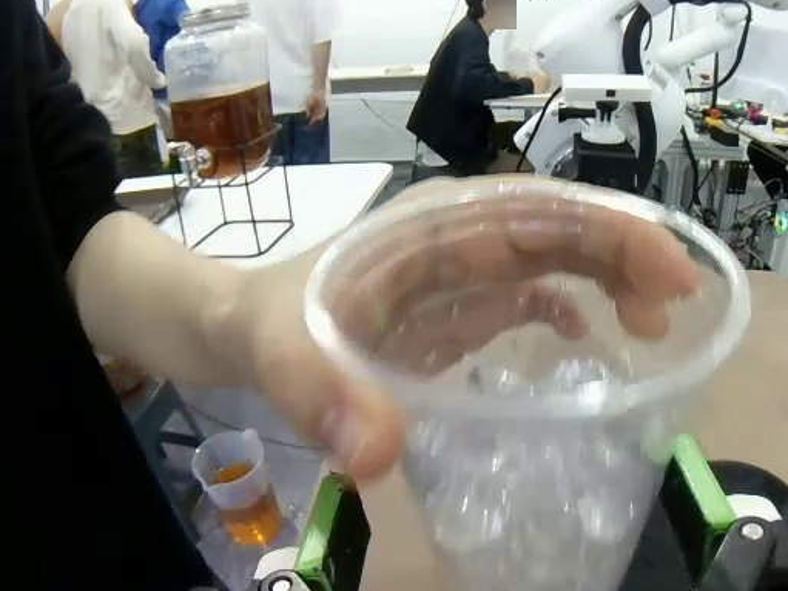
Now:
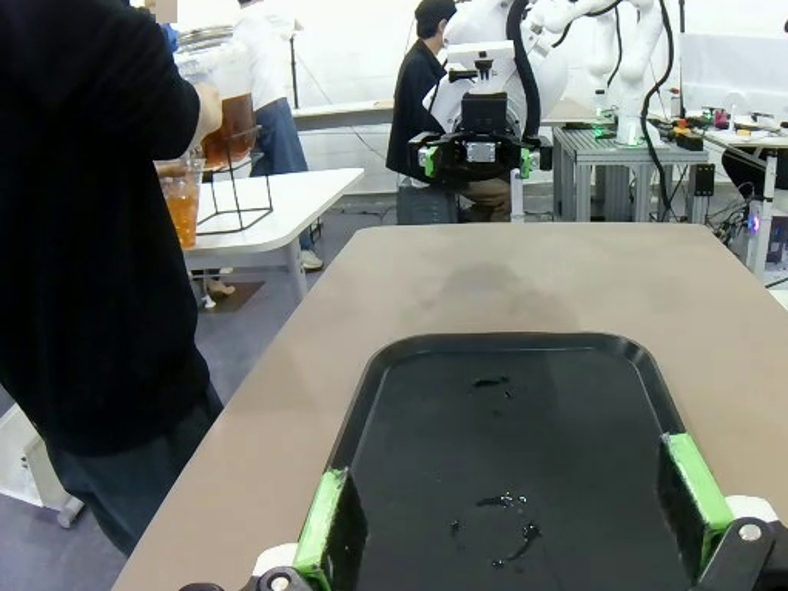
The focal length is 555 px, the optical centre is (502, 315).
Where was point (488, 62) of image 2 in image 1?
[613, 103]
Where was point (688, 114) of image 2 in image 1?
[718, 103]
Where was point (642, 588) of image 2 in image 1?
out of view
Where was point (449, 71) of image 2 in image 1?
[559, 106]
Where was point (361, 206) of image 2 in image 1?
hidden
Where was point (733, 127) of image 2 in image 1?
[770, 124]
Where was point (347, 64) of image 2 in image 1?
[358, 26]
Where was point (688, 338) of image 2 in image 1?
out of view
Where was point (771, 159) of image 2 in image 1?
out of view
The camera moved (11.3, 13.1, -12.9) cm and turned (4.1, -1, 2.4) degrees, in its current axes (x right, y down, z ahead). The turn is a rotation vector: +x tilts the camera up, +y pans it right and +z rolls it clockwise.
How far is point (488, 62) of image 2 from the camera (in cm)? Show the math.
Match in image 1: (613, 103)
Lens distortion: too large to triangulate
Estimated depth: about 59.3 cm
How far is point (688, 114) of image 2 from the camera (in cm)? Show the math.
Match in image 1: (718, 103)
Lens distortion: too large to triangulate
Estimated depth: about 273.1 cm
